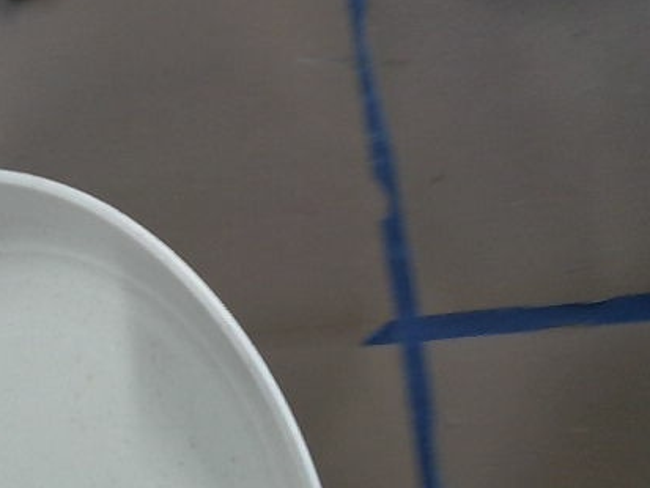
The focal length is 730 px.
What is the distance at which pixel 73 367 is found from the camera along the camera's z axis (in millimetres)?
184

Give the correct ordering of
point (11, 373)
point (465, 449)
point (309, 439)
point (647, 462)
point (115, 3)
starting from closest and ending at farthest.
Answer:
point (11, 373) < point (647, 462) < point (465, 449) < point (309, 439) < point (115, 3)

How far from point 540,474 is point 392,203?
0.380 ft

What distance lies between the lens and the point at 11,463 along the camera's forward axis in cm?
19.1

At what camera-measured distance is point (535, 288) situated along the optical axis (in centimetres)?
27.8

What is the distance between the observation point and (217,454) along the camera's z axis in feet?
0.569

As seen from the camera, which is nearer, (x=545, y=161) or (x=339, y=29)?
(x=545, y=161)

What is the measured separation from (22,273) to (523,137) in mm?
186

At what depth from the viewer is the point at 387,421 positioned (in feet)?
0.968

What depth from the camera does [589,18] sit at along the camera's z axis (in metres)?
0.273

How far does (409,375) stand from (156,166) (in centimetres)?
14.9

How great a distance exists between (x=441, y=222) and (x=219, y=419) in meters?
0.146

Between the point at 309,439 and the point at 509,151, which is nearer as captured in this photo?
the point at 509,151

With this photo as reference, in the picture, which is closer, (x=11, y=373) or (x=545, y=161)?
(x=11, y=373)

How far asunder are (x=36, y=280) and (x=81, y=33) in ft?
0.670

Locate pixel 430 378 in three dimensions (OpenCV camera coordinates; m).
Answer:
(0.041, 0.053, 0.290)

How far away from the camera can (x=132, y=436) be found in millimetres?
180

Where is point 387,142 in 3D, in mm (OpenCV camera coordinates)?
(25, -41, 297)

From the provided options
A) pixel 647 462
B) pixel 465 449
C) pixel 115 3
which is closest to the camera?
pixel 647 462

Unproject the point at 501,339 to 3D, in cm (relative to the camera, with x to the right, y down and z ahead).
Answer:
(6.6, 3.6, 28.1)

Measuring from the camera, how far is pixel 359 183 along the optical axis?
0.301 metres

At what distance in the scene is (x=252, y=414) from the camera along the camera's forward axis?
0.554 ft

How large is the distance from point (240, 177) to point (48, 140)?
0.110m
